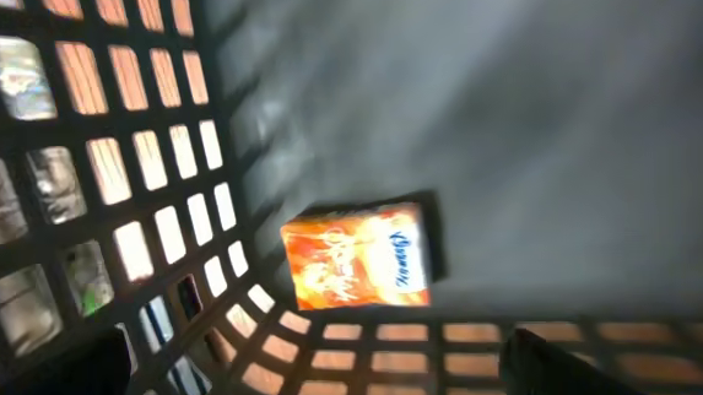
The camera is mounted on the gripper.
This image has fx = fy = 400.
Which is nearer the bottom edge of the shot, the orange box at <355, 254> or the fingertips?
the fingertips

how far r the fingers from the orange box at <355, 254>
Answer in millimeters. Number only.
116

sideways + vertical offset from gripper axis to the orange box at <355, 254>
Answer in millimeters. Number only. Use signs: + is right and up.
22, -40

